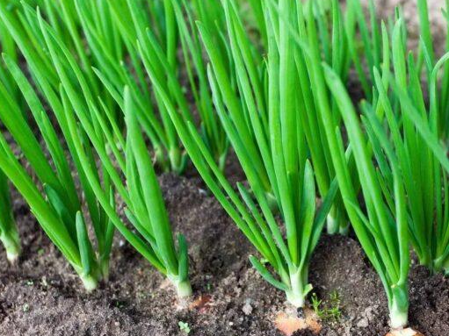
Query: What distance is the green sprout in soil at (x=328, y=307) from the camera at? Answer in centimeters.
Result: 78.9
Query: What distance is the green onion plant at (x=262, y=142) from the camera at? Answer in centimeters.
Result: 73.5
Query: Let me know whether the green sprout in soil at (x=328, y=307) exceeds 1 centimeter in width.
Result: Yes
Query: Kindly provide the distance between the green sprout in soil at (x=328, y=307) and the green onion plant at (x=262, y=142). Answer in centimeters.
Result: 14.3
